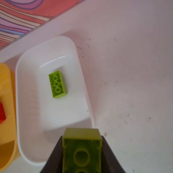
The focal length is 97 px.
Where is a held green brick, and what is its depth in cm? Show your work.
Location: (82, 135)
Opposite edges: (63, 150), (101, 150)
Apparent size = 101 - 63 = 38 px
Physical size ≈ 2.8 cm
Depth = focal length * physical size / apparent size = 97 * 2.8 / 38 = 7.1 cm
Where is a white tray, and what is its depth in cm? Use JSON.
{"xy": [30, 120], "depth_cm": 23.3}
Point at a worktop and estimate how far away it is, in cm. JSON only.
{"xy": [156, 75], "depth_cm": 21.7}
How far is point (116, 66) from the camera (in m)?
0.246
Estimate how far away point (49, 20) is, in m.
0.371
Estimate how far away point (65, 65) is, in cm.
28.0
